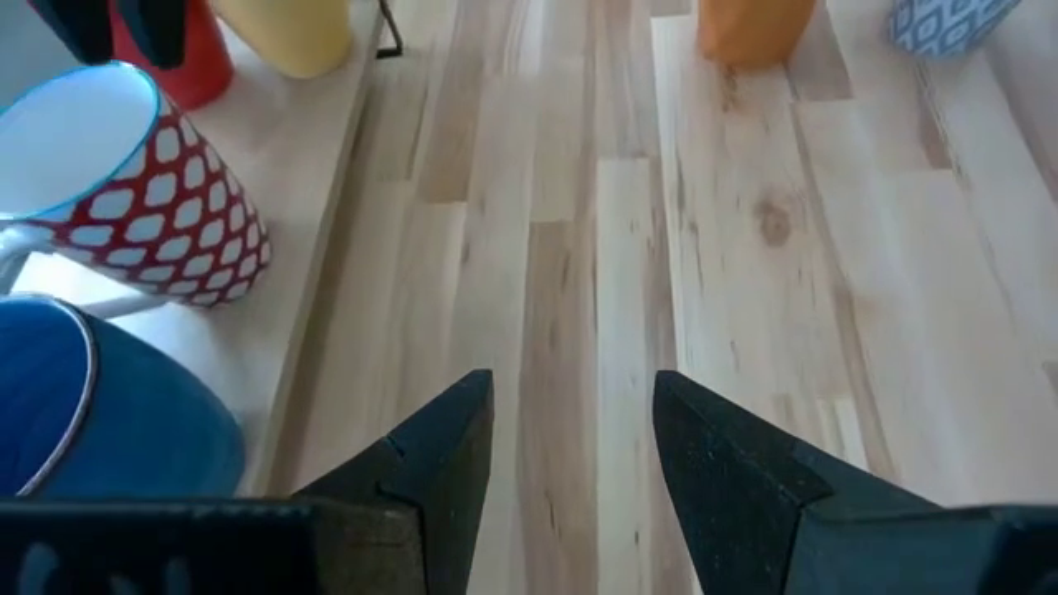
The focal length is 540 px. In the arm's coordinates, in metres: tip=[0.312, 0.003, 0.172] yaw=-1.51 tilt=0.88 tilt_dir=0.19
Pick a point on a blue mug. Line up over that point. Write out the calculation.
Blue mug: pixel (119, 430)
Going straight down, the gripper lands at: (610, 519)
Offset right in the picture: about -0.157 m
Offset up in the picture: about 0.013 m
Picture right, in the arm's axes = (cos(yaw), sin(yaw)) = (cos(-1.51), sin(-1.51)) = (0.061, -0.998)
Picture up, in the arm's axes = (-sin(yaw), cos(yaw)) = (0.998, 0.061)
Move = offset right * picture right + offset up * picture up = -0.157 * (0.061, -0.998) + 0.013 * (0.998, 0.061) = (0.003, 0.157) m
New position = tip + move = (0.312, 0.003) + (0.003, 0.157) = (0.315, 0.160) m
Distance to move = sqrt(0.003^2 + 0.157^2) = 0.157 m
Lined up to begin with (within 0.02 m)? 0.157 >= 0.02, so no
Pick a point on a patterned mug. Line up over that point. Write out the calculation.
Patterned mug: pixel (938, 27)
Going straight down, the gripper lands at: (610, 519)
Offset right in the picture: about 0.239 m
Offset up in the picture: about 0.296 m
Picture right, in the arm's axes = (cos(yaw), sin(yaw)) = (cos(-1.51), sin(-1.51)) = (0.061, -0.998)
Picture up, in the arm's axes = (-sin(yaw), cos(yaw)) = (0.998, 0.061)
Move = offset right * picture right + offset up * picture up = 0.239 * (0.061, -0.998) + 0.296 * (0.998, 0.061) = (0.310, -0.220) m
New position = tip + move = (0.312, 0.003) + (0.310, -0.220) = (0.622, -0.217) m
Distance to move = sqrt(0.310^2 + (-0.220)^2) = 0.380 m
Lined up to begin with (within 0.02 m)? 0.380 >= 0.02, so no
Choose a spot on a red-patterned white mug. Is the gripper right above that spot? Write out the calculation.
Red-patterned white mug: pixel (123, 197)
Going straight down, the gripper lands at: (610, 519)
Offset right in the picture: about -0.182 m
Offset up in the picture: about 0.104 m
Picture right, in the arm's axes = (cos(yaw), sin(yaw)) = (cos(-1.51), sin(-1.51)) = (0.061, -0.998)
Picture up, in the arm's axes = (-sin(yaw), cos(yaw)) = (0.998, 0.061)
Move = offset right * picture right + offset up * picture up = -0.182 * (0.061, -0.998) + 0.104 * (0.998, 0.061) = (0.093, 0.188) m
New position = tip + move = (0.312, 0.003) + (0.093, 0.188) = (0.405, 0.191) m
Distance to move = sqrt(0.093^2 + 0.188^2) = 0.210 m
Lined up (within 0.02 m)? 0.210 >= 0.02, so no
